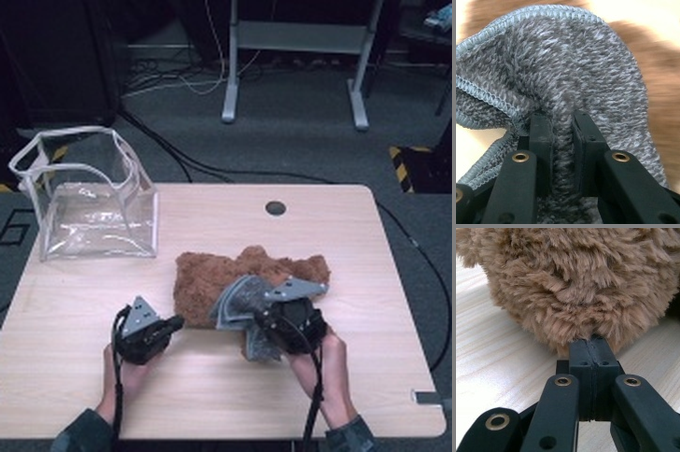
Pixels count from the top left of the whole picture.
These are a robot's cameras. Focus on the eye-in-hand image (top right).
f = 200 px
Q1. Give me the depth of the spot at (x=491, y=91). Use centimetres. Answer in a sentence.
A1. Looking through the camera, the spot at (x=491, y=91) is about 10.7 cm away.

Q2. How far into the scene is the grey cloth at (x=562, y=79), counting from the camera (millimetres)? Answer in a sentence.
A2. The grey cloth at (x=562, y=79) is at a depth of 105 mm.

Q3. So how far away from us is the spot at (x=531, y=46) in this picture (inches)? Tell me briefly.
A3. The spot at (x=531, y=46) sits 4.1 in from the camera.

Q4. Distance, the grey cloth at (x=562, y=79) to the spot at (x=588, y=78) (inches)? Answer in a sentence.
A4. Measured in 3D, the distance from the grey cloth at (x=562, y=79) to the spot at (x=588, y=78) is 1.0 in.

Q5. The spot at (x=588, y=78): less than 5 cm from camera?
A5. Nope.

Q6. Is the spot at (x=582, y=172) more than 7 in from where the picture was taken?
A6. Nope.

